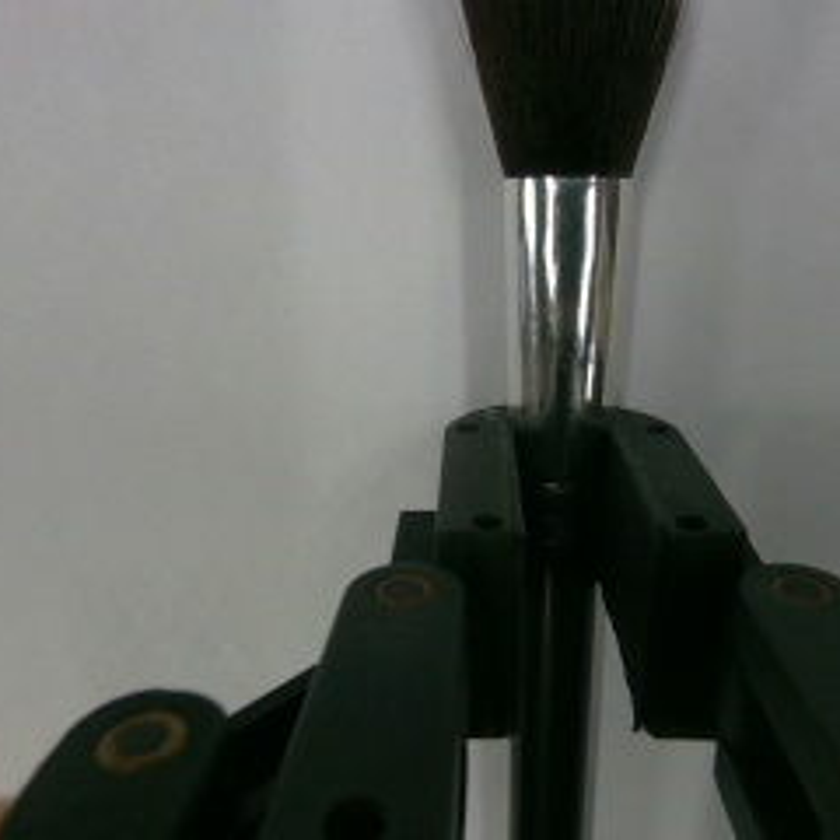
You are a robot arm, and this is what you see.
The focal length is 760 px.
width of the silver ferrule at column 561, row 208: 1.1 centimetres
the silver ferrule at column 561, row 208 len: 3.4 centimetres
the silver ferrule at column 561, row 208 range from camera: 8.2 centimetres
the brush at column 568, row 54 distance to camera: 7.8 centimetres
